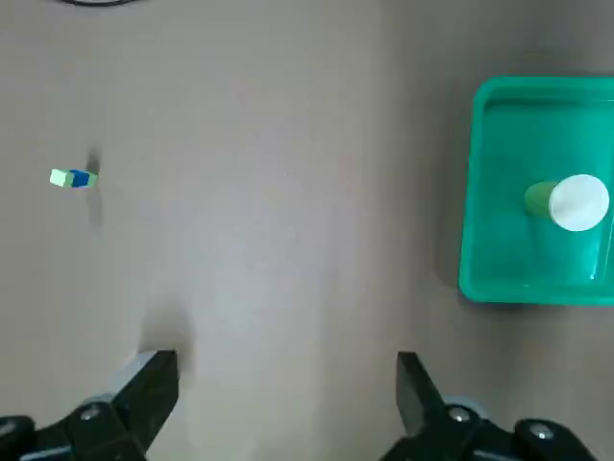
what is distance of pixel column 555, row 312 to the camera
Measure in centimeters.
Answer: ~57.6 cm.
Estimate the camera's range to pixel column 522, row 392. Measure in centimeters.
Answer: ~59.5 cm.
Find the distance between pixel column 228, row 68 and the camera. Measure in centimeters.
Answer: ~55.5 cm.
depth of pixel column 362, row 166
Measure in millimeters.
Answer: ~563 mm.
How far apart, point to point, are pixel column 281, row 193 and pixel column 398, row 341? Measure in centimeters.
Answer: ~30.0 cm.
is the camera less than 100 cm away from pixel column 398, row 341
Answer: Yes.
